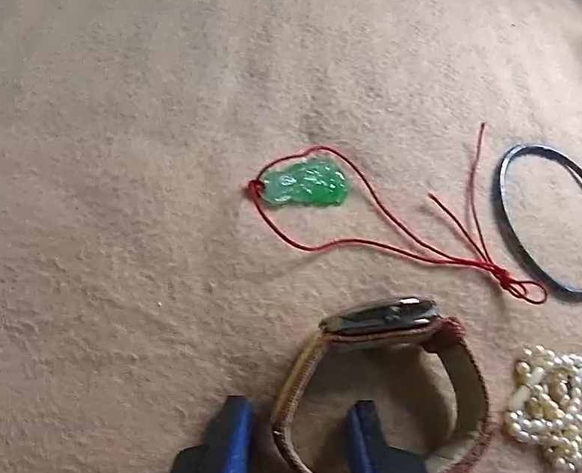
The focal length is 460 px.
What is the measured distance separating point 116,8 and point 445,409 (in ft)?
0.606

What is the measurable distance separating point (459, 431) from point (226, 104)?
0.408 ft

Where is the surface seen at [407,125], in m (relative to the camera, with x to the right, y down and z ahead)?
(0.042, -0.041, 0.163)

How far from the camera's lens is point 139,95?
14.2 centimetres

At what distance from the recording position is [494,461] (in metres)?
0.122

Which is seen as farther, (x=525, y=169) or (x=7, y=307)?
(x=525, y=169)

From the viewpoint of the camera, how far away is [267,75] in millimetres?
157

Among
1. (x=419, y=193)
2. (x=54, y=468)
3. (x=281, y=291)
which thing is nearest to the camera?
(x=54, y=468)

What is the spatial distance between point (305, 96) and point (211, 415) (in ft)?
0.357

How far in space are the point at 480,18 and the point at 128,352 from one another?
22.6 cm

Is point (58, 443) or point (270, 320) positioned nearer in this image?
point (58, 443)

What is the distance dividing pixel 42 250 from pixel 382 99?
0.416 feet

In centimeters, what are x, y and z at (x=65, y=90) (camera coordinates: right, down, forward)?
(-7.5, -5.1, 13.7)

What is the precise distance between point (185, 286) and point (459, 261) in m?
0.087

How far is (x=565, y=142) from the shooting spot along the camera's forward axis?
188mm

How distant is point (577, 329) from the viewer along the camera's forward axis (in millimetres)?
148

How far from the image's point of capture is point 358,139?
15.5 centimetres

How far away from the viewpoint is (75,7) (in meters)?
0.153

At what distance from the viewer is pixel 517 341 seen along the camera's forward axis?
0.140m

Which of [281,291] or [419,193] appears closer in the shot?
[281,291]

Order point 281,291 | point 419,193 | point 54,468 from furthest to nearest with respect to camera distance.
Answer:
point 419,193, point 281,291, point 54,468

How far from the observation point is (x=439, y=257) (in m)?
0.144

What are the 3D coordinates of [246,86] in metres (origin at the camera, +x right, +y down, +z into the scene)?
(-0.015, -0.052, 0.153)
